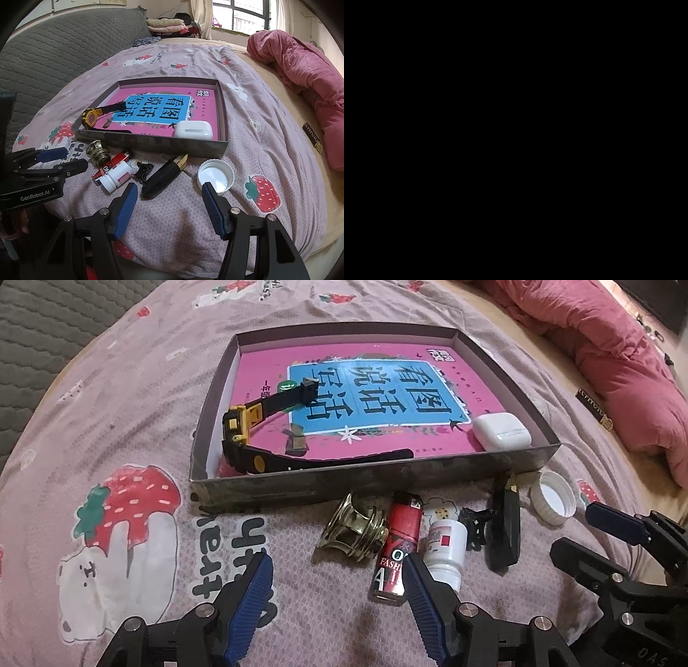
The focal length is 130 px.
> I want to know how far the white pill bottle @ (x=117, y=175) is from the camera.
approx. 168 millimetres
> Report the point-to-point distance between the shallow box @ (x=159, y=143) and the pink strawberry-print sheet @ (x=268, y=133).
approx. 220 millimetres
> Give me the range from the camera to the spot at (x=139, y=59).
approx. 563 millimetres
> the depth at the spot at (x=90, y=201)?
approx. 165 millimetres
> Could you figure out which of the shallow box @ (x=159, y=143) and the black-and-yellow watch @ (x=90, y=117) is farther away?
the black-and-yellow watch
